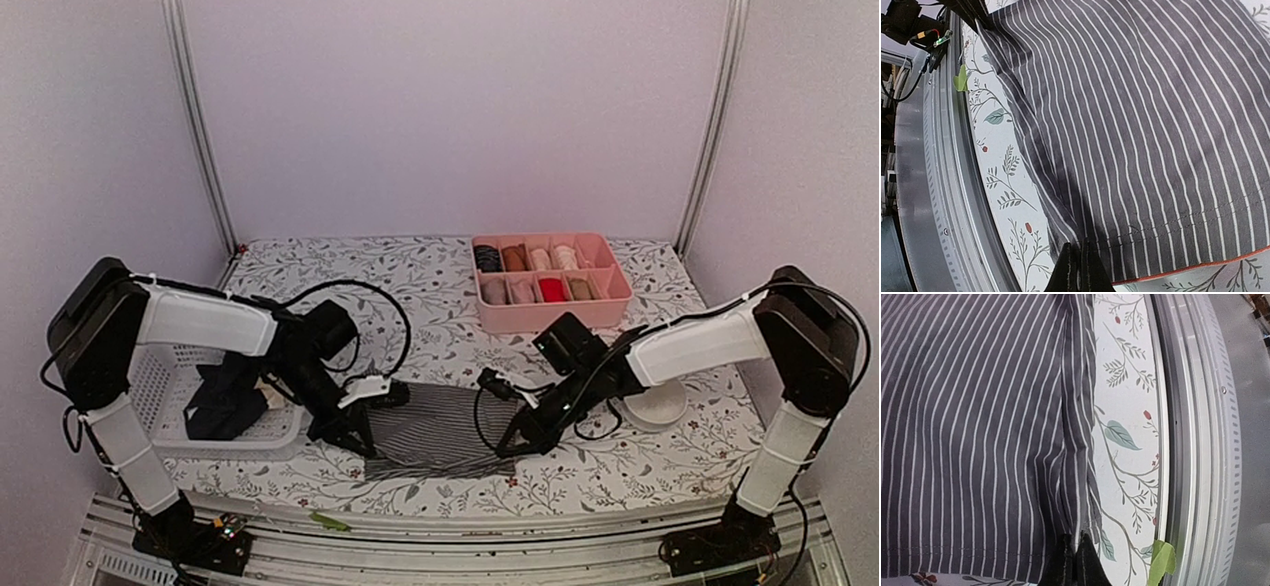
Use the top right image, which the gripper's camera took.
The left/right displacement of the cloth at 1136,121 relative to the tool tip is 3.1 cm to the right.
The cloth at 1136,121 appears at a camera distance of 10.7 cm.
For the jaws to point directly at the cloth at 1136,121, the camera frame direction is up.
